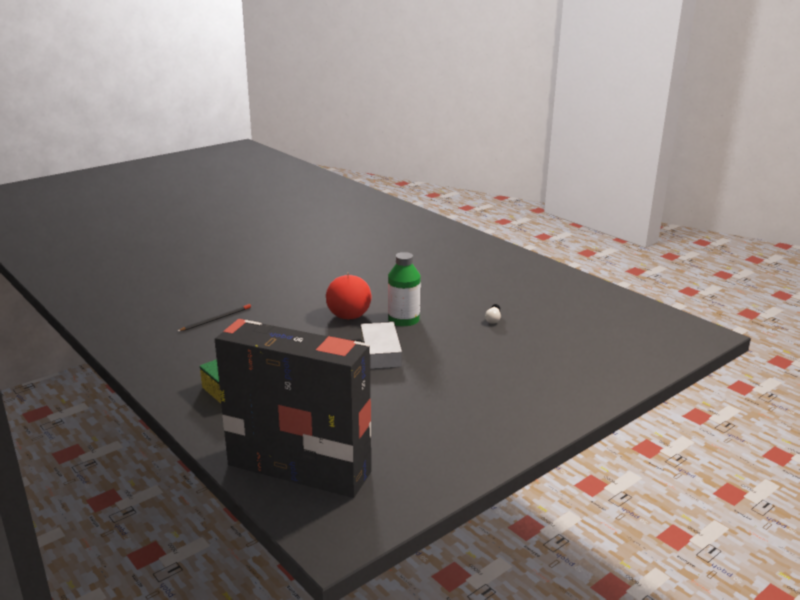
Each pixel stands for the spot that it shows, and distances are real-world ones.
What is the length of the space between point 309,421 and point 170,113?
65.54 inches

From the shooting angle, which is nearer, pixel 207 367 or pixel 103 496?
pixel 207 367

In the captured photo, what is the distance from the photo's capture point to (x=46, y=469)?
80.10 inches

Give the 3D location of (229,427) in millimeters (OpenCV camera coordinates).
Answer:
(-223, 167, 1061)

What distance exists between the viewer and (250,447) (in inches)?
41.81

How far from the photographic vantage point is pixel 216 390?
1222mm

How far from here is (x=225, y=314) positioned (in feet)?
4.855

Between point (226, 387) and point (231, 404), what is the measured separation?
2.5cm

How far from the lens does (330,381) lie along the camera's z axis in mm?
967

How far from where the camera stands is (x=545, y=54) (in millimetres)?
3599

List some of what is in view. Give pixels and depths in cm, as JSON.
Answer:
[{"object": "box", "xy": [296, 405], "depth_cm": 100.3}, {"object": "pencil", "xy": [215, 317], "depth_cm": 146.7}]

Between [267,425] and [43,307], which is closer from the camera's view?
[267,425]

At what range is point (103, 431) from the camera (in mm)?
2182

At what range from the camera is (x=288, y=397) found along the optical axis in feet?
3.287

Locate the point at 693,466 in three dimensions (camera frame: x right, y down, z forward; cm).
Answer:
(74.6, 42.3, 206.3)

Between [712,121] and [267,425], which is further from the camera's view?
[712,121]

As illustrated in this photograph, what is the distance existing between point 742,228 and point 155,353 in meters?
2.868

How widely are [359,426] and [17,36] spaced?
163.3 centimetres
